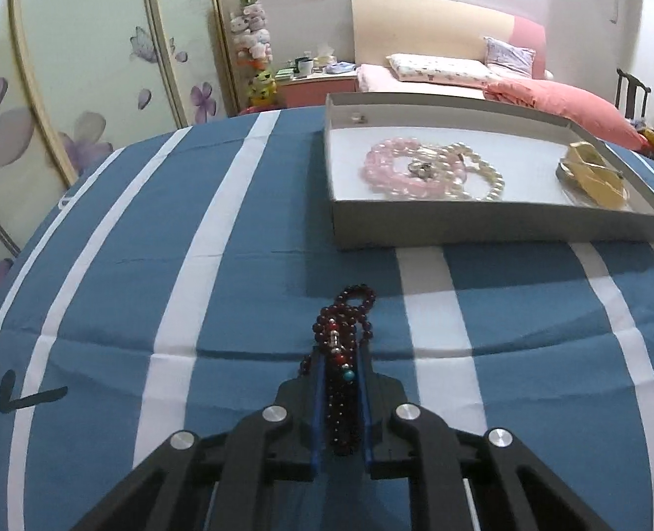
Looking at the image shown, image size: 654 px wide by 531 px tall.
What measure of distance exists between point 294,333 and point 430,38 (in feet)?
7.264

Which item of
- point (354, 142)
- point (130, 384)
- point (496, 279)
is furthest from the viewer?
point (354, 142)

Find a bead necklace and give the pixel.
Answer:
(344, 336)

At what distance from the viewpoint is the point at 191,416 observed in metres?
0.113

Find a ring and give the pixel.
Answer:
[423, 169]

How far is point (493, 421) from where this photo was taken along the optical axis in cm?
10.0

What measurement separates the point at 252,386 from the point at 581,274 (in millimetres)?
205

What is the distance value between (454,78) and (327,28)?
0.919m

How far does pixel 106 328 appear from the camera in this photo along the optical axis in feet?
0.487

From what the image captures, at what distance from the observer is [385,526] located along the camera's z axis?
78 millimetres

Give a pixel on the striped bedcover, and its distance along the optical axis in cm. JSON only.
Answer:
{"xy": [244, 277], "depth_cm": 16.6}

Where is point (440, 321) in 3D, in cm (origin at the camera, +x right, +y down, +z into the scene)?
(5.5, 2.7, 13.6)

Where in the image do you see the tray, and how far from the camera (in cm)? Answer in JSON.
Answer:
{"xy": [499, 228], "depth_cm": 15.6}

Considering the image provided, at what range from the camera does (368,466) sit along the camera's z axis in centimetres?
6.2

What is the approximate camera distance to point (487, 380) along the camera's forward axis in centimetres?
11.3

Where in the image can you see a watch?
(592,179)

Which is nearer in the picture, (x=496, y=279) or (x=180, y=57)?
(x=496, y=279)

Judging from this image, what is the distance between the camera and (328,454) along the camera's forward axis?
0.100 meters

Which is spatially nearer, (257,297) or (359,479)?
(359,479)

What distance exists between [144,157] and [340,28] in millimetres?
1952

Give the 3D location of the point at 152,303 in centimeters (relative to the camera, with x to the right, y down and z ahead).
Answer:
(-10.5, 2.1, 15.9)

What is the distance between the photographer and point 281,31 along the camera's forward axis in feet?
5.194
